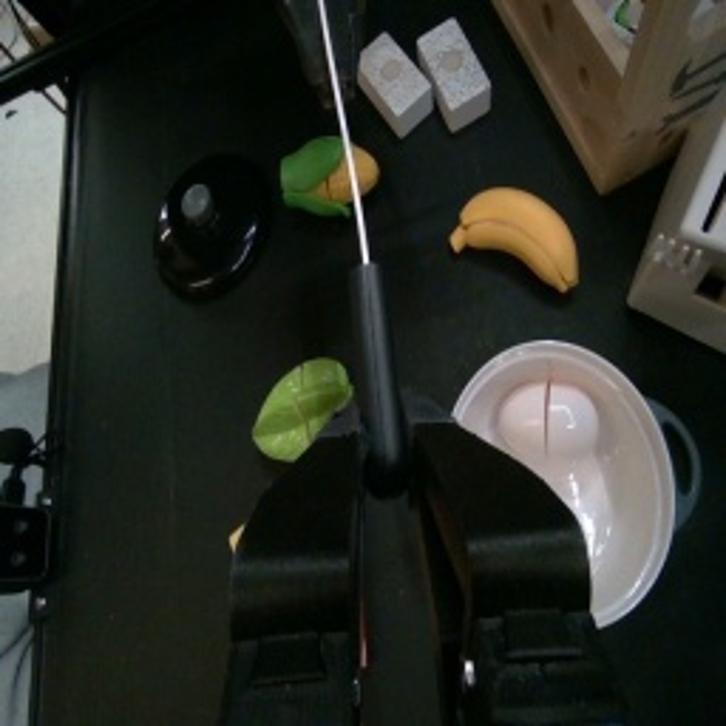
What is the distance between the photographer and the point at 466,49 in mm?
388

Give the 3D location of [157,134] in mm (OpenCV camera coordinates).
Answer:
(-222, -181, 472)

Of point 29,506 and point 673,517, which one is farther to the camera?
point 29,506

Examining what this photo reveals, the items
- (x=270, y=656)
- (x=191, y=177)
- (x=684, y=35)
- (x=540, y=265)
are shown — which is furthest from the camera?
(x=191, y=177)

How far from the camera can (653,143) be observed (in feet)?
1.022

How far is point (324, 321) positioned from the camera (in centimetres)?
36.3

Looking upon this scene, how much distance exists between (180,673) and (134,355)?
0.661 feet

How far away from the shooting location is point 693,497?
0.891 feet

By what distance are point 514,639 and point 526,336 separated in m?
0.277

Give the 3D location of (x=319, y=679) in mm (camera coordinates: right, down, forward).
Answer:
(-7, 36, 66)

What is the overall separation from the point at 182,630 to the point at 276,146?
0.325m

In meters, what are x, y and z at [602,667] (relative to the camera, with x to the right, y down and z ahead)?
(0.035, 0.034, 0.066)

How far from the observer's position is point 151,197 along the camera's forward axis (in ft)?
1.462

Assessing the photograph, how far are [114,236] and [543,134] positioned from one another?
0.408 m

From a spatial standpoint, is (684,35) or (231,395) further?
(231,395)

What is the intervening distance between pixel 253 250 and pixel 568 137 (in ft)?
0.903

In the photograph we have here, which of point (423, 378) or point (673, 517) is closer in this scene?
point (673, 517)

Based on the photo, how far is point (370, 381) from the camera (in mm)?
121

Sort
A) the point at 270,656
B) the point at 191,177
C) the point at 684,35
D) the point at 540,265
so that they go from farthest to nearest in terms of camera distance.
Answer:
the point at 191,177 → the point at 540,265 → the point at 684,35 → the point at 270,656

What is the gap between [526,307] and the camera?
33.2cm

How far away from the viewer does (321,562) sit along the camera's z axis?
7.1 cm

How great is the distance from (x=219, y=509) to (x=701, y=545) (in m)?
0.320

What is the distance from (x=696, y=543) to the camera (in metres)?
0.267
